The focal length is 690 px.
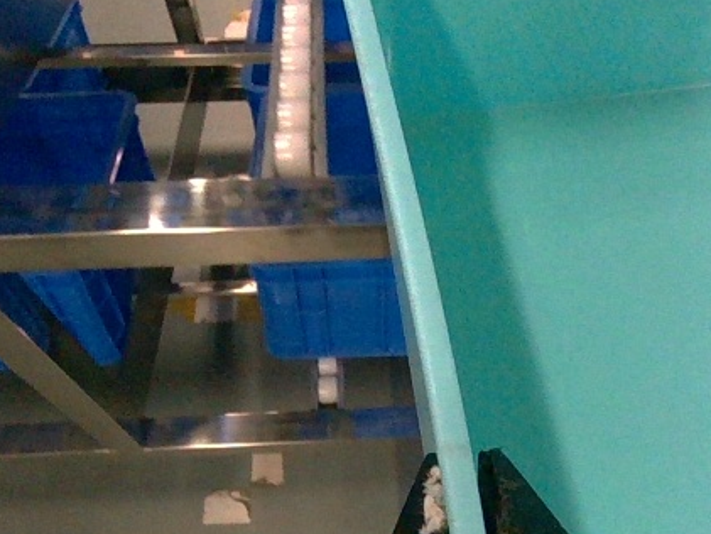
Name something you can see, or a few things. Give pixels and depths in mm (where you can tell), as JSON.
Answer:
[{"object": "dark blue bins", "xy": [330, 301], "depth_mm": 735}, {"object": "floor", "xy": [228, 502]}]

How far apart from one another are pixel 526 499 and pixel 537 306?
0.362 feet

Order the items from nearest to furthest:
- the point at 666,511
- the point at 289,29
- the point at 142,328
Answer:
1. the point at 666,511
2. the point at 289,29
3. the point at 142,328

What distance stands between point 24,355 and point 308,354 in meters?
0.309

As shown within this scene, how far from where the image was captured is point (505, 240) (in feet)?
0.637

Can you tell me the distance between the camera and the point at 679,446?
16.6 centimetres

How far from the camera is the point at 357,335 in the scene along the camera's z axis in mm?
780

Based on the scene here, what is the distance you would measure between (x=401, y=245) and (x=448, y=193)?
0.387 feet

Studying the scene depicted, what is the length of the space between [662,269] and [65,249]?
0.348 meters

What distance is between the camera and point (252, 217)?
414 mm

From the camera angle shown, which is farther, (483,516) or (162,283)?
(162,283)

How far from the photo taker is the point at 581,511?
0.161 m

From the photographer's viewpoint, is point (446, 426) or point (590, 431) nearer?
point (446, 426)

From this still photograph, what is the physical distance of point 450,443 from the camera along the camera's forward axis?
81 millimetres

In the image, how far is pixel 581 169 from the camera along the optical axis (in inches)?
7.95

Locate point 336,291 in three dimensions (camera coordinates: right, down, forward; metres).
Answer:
(-0.020, 0.026, 0.715)

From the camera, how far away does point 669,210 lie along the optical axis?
0.194 m

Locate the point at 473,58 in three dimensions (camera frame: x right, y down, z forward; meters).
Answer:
(0.034, -0.059, 0.198)
